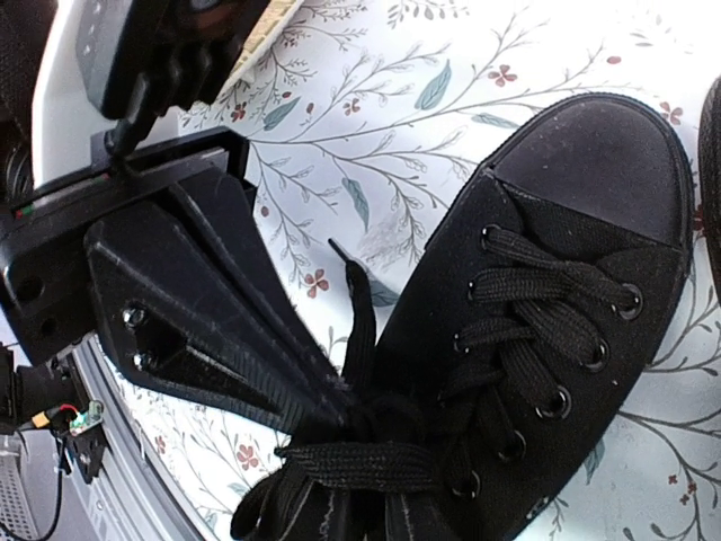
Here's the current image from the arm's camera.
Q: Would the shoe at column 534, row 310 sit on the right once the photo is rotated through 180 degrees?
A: No.
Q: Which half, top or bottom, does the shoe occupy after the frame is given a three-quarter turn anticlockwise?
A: Bottom.
